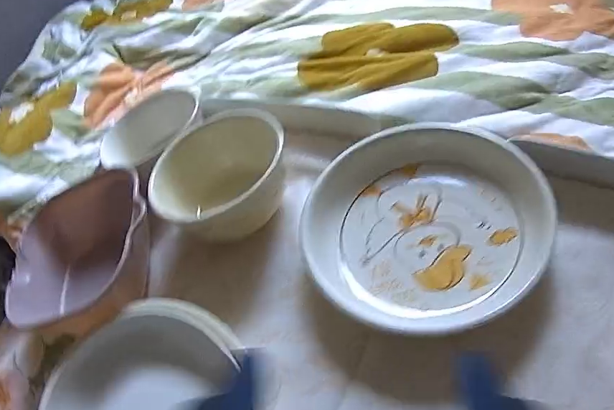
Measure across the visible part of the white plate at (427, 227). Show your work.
Physical size ≈ 17.2 cm
Opposite edges: (300, 229), (555, 229)
Size in the image = 555 − 300 = 255 px
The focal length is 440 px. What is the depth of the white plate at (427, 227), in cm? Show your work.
Distance = focal length × physical size ÷ size in the image = 440 × 17.2 ÷ 255 = 29.7 cm
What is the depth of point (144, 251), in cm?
31.6
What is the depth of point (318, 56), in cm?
77.5
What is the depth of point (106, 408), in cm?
25.6
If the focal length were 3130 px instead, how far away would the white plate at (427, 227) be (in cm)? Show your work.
Distance = focal length × physical size ÷ size in the image = 3130 × 17.2 ÷ 255 = 211.1 cm
